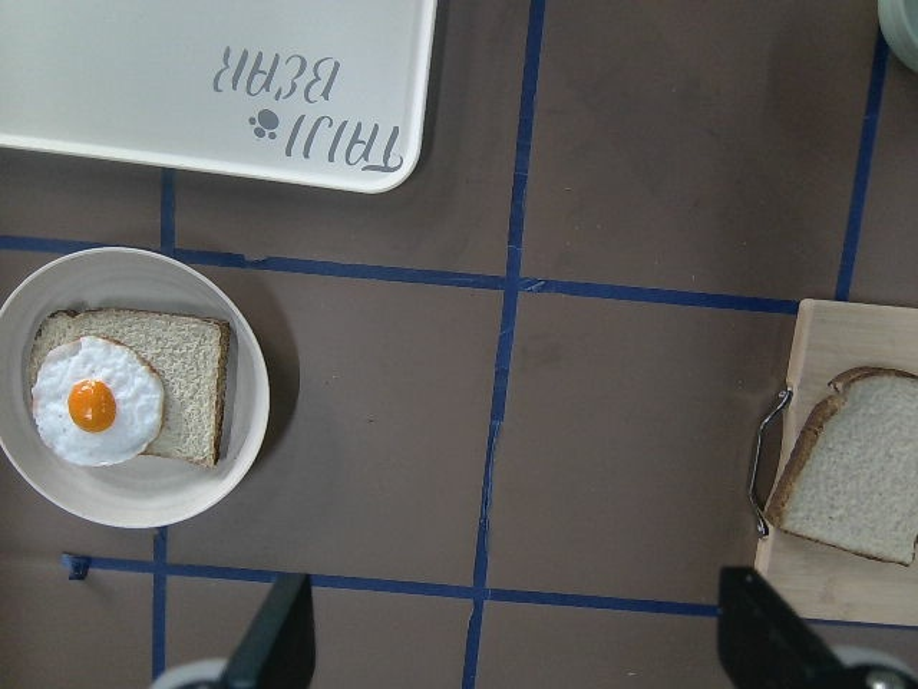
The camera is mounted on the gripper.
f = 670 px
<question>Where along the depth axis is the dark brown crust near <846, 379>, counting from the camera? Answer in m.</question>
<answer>0.466</answer>
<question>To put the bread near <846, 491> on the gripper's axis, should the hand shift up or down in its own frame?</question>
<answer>down</answer>
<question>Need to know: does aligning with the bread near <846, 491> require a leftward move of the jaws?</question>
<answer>no</answer>
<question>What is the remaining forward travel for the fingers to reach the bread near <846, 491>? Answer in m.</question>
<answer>0.308</answer>
